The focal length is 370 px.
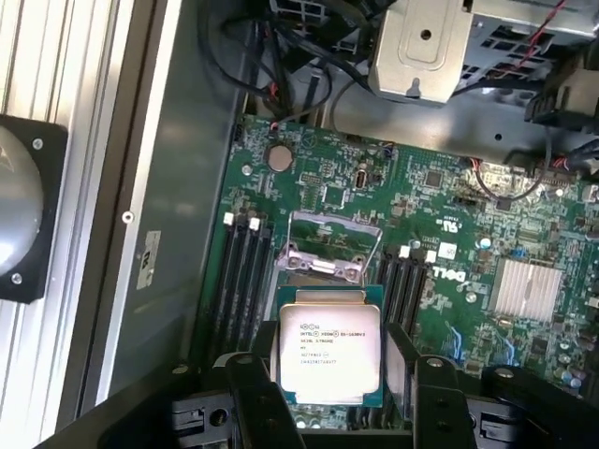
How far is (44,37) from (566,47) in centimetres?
39.5

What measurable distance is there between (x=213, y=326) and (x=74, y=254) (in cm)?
14.5

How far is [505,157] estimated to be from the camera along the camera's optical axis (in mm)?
299

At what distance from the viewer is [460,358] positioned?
277 mm

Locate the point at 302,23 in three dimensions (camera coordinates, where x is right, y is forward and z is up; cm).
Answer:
(0.3, 25.7, 14.4)

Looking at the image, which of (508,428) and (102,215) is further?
(102,215)

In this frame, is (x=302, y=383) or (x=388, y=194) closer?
(x=302, y=383)

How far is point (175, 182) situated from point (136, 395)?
0.14 m

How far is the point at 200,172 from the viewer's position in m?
0.24

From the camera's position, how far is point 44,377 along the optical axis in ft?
1.09

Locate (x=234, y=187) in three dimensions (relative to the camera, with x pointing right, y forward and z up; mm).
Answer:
(-52, 295, 33)

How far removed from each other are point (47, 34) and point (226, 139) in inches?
7.44

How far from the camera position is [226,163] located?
11.58 inches

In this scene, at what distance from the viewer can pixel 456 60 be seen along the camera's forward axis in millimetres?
205

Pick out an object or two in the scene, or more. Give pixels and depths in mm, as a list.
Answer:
- cpu cover (328, 242): 293 mm

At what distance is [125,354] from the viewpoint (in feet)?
0.61

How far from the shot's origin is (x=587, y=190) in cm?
28.1

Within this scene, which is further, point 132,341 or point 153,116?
point 132,341
